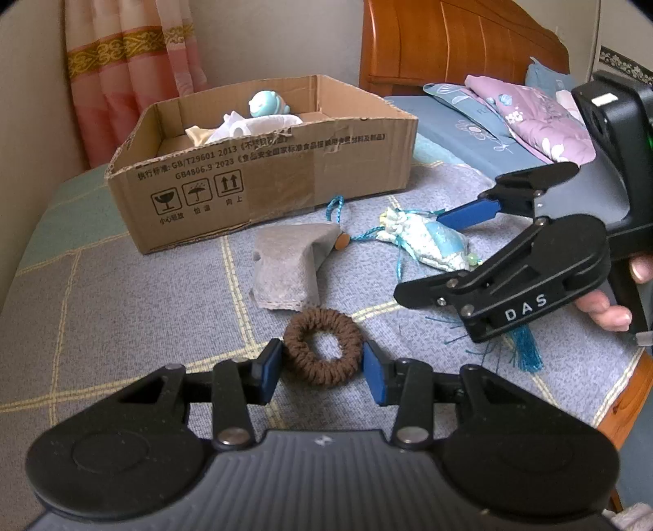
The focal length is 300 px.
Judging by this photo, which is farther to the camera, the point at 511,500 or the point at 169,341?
the point at 169,341

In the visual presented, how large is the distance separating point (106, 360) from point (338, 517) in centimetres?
18.6

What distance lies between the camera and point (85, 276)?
20.3cm

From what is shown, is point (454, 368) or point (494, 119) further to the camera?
point (494, 119)

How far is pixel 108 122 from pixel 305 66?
0.783 meters

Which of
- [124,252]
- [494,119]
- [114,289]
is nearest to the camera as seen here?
[114,289]

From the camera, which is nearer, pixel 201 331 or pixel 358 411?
pixel 358 411

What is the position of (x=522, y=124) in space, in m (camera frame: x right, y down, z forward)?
(0.630, -0.476, 0.721)

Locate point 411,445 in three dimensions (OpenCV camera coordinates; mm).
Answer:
(19, 37, 57)

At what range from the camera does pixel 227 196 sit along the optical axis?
8.54 inches

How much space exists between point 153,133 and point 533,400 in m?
0.430

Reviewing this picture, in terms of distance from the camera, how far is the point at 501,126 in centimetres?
77.8

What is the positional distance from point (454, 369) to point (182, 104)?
44.2 centimetres

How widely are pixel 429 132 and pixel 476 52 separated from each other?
0.724m

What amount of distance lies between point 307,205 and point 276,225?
0.102ft

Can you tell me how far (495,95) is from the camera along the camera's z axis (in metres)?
0.766

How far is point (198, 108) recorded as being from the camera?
35.7cm

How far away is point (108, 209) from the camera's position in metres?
0.271

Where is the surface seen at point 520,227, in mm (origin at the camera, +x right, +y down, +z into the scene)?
(195, -47, 251)

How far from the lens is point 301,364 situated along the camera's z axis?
14.8cm

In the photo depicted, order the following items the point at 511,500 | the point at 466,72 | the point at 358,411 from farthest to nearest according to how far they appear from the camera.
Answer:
the point at 466,72
the point at 358,411
the point at 511,500

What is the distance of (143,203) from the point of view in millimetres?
190

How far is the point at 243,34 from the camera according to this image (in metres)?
0.791
